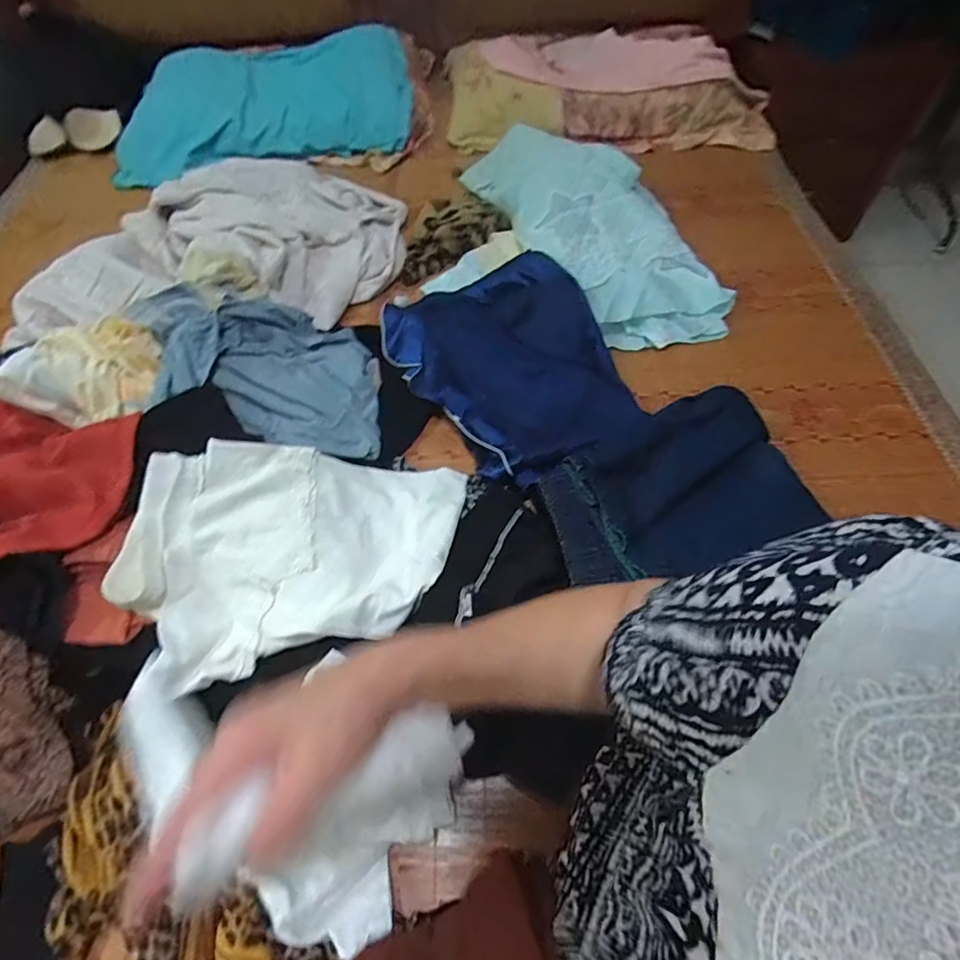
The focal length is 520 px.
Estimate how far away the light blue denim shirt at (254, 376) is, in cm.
73.3
